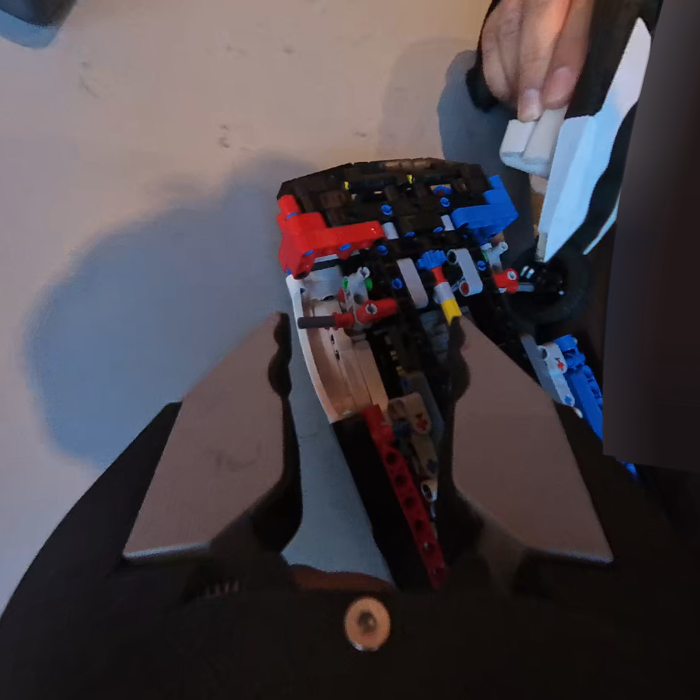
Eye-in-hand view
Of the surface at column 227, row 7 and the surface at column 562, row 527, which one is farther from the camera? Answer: the surface at column 227, row 7
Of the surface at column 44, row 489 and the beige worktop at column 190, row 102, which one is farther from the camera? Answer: the beige worktop at column 190, row 102
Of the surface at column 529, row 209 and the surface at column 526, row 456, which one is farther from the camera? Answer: the surface at column 529, row 209
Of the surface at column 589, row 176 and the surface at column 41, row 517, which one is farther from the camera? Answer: the surface at column 589, row 176
